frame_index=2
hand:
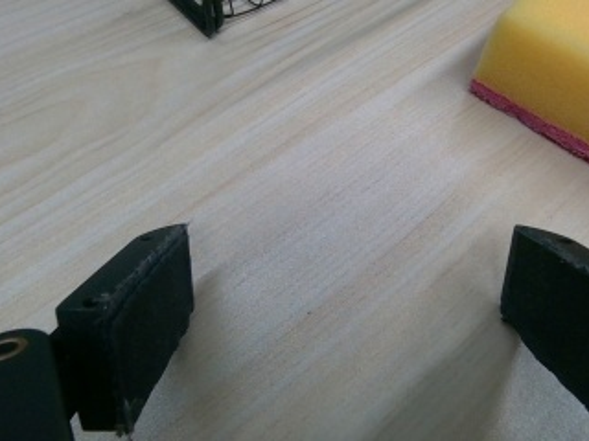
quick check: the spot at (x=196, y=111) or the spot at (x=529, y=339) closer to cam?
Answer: The spot at (x=529, y=339)
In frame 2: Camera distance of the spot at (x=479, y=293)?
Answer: 105 mm
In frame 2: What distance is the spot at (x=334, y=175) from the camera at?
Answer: 124 mm
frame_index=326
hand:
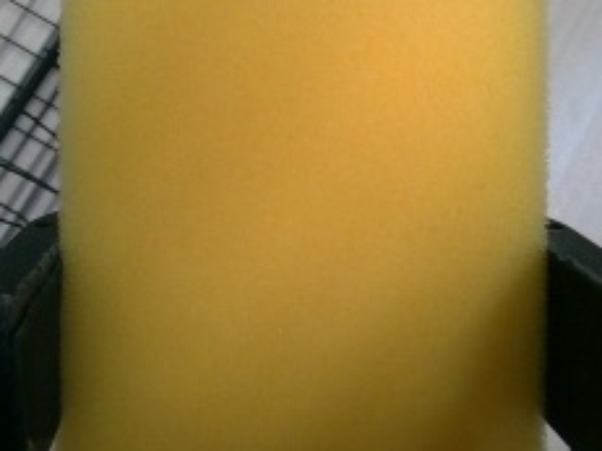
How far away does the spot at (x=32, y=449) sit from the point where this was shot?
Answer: 68 mm
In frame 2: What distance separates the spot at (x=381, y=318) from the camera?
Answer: 103 mm
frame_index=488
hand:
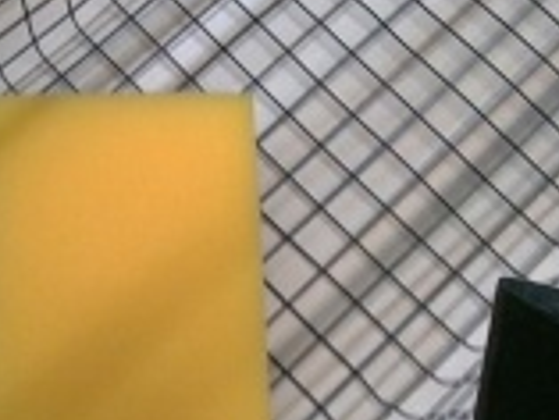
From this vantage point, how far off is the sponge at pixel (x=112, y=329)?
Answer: 168 mm
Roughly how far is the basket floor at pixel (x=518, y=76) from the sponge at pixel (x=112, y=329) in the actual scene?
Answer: 143 mm
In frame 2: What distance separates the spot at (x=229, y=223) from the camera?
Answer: 118 mm
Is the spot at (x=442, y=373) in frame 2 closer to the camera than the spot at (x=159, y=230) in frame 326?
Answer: No
